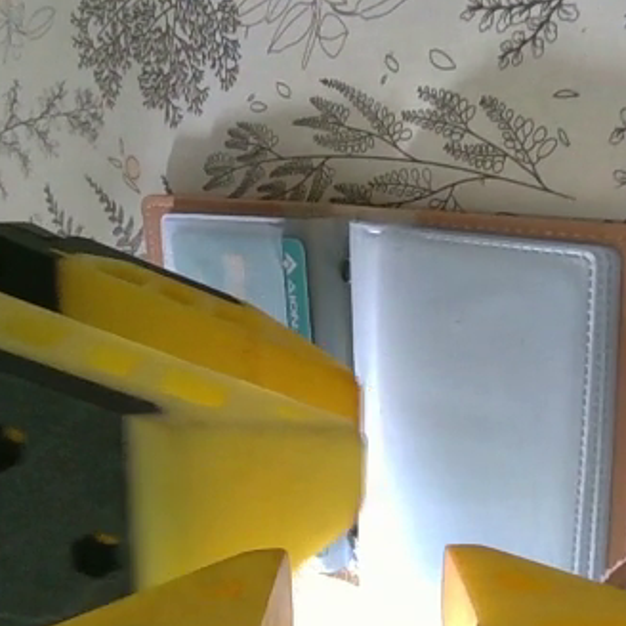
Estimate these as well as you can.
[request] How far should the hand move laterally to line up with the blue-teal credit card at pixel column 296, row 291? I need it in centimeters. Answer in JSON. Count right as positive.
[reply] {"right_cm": -1.6}
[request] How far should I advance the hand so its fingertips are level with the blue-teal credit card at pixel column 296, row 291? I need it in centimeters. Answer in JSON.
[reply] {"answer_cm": 9.8}
